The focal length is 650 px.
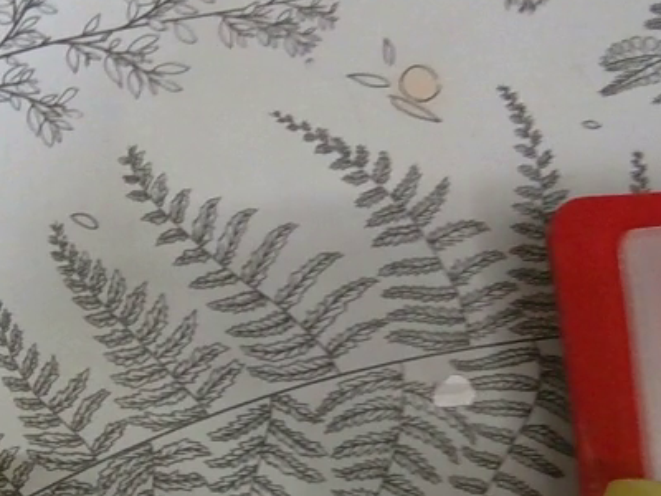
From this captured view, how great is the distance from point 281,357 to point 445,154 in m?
0.049

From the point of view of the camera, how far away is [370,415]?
11.7 centimetres

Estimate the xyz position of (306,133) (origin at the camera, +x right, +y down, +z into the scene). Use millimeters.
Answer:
(-5, -21, 123)

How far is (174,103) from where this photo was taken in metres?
0.121

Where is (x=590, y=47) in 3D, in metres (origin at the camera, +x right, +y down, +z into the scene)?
(0.050, -0.039, 0.132)

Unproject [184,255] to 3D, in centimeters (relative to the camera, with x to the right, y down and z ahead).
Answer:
(-2.7, 0.1, 11.7)

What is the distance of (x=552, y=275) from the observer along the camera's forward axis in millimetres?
114

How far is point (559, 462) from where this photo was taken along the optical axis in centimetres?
11.9

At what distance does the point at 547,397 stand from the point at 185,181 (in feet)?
0.255

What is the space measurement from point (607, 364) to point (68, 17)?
0.116 metres

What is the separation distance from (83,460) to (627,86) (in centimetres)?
12.4

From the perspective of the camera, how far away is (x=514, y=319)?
12.2cm

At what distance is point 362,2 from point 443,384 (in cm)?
7.4

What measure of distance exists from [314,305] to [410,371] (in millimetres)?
21

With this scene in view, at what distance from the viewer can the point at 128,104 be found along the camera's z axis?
12.0cm

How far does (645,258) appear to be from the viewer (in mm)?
121

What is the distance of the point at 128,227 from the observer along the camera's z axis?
0.117 metres

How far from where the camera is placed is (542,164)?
0.127m
